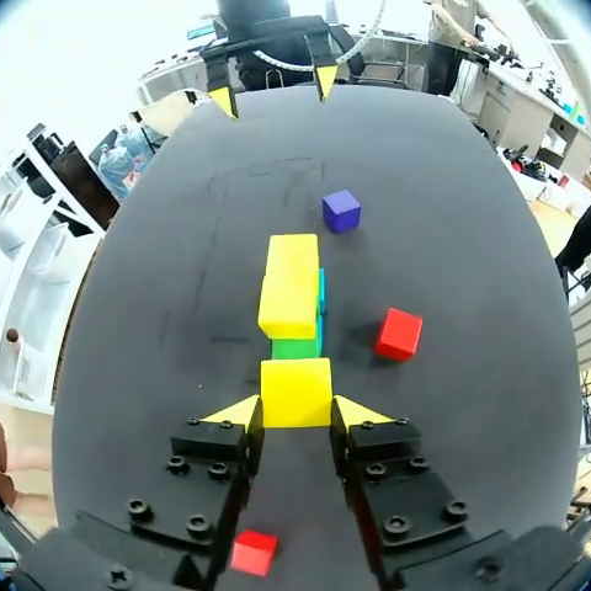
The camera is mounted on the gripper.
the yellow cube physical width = 29 millimeters
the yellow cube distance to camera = 103 millimeters
